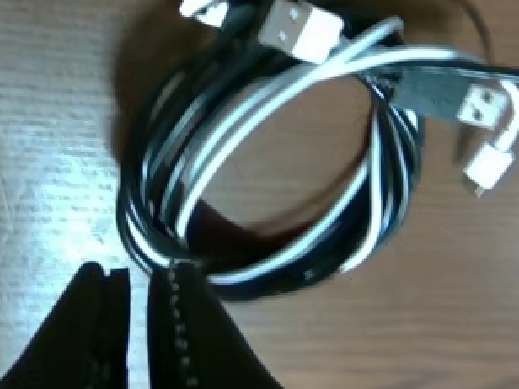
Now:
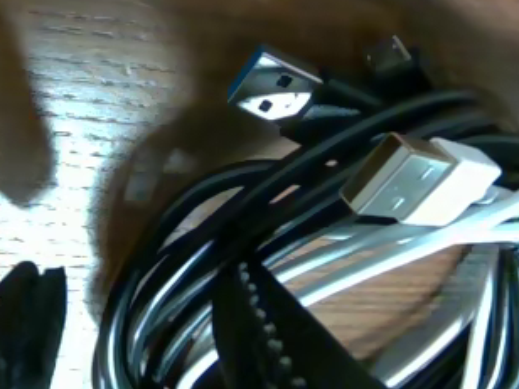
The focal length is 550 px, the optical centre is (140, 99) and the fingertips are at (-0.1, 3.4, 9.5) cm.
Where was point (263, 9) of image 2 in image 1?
out of view
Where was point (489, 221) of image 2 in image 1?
[343, 58]
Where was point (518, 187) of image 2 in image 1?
[357, 34]
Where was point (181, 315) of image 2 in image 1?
[172, 159]
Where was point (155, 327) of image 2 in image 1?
[157, 170]
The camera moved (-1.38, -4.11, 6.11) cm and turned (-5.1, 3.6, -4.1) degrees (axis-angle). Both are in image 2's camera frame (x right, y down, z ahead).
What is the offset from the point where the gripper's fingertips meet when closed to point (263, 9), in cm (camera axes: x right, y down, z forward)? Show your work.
Same point in image 1: out of view, so can't triangulate
Depth ≈ 9.7 cm
Right of the camera = (x - centre x) · depth / focal length = (263 - 140) · 9.7 / 550 = 2.2 cm
Down from the camera = (y - centre y) · depth / focal length = (9 - 99) · 9.7 / 550 = -1.6 cm
From the fingertips = (right, down, depth) - fingertips = (2.2, -1.6, 9.7) - (-0.1, 3.4, 9.5) = (2.3, -5.0, 0.2) cm
If I closed now, would that point be between the fingertips? no
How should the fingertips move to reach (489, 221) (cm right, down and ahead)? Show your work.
Same point in image 1: (343, 58)
Lens distortion: small
Corrected for the turn = (343, 58) rotated by (5.1, -3.6, 4.1) degrees = (310, 23)
Disparity in y = 23 - 221 = -198 px
Pixels from centre = 23 - 99 = -76 px
Depth = (focal length · move down - pixels from centre · move ahead) / disparity = (550 · (-4.11) - (-76) · 6.11) / (-198) = (-2260.5 - (-464.36)) / (-198) = -1796.14 / (-198) = 9.1 cm
Right of the camera = (x - centre x) · depth / focal length = (489 - 140) · 9.1 / 550 = 5.8 cm
Down from the camera = (y - centre y) · depth / focal length = (221 - 99) · 9.1 / 550 = 2.0 cm
From the fingertips = (right, down, depth) - fingertips = (5.8, 2.0, 9.1) - (-0.1, 3.4, 9.5) = (5.9, -1.4, -0.4) cm
If I closed now, would that point be between the fingertips? no
